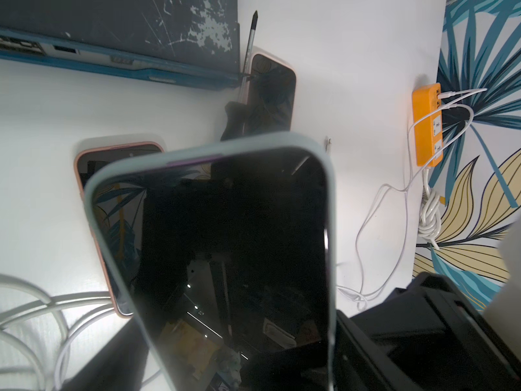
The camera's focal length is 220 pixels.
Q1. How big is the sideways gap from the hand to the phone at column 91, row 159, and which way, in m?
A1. left: 0.126 meters

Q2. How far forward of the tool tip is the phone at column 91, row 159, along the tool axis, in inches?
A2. approx. 4.7 inches

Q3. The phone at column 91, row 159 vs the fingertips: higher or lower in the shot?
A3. higher

